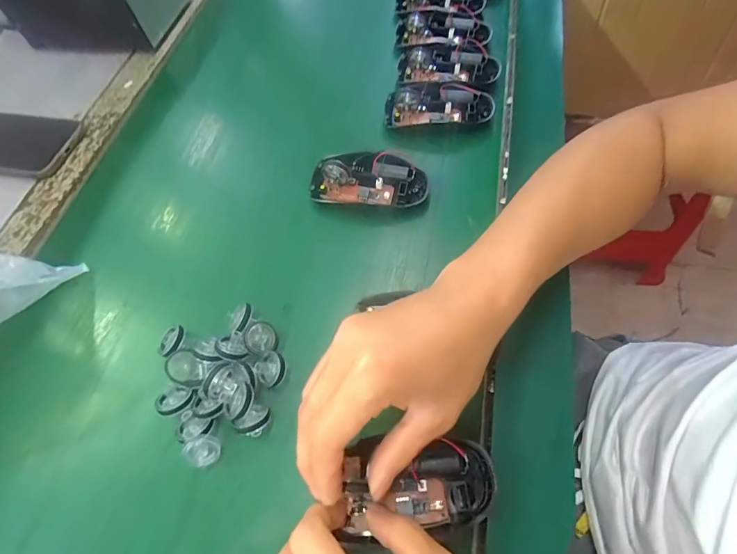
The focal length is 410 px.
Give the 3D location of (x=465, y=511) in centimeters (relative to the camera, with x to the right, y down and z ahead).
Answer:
(5.7, 13.8, 23.8)

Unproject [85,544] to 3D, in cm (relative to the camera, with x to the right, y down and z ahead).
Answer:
(-18.3, 17.3, 26.2)

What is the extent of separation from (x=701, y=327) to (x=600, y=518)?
3.268ft

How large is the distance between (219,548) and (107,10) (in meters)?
0.560

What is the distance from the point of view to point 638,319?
110.9 cm

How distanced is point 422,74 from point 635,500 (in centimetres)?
44.0

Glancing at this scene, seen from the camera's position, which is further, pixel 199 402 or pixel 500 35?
pixel 500 35

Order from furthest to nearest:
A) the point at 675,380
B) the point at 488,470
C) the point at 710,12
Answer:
the point at 710,12, the point at 675,380, the point at 488,470

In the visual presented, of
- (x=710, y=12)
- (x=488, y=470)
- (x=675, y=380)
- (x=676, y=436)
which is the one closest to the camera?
(x=488, y=470)

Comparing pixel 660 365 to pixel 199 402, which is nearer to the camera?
pixel 199 402

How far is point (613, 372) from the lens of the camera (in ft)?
1.380

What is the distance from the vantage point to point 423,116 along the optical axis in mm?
404

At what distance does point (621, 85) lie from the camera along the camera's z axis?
2.074ft

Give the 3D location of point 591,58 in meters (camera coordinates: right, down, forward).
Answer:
(0.330, -0.323, 0.600)

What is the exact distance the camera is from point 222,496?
10.25 inches

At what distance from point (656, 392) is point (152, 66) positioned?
0.650 meters

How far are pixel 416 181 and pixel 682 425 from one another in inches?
11.58

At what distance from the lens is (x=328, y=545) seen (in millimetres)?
193

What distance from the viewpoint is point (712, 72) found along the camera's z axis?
571 millimetres

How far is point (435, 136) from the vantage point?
0.394 metres

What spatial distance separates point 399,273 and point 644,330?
1069 mm

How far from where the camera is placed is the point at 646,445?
33.6cm

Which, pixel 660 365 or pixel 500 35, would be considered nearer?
pixel 660 365
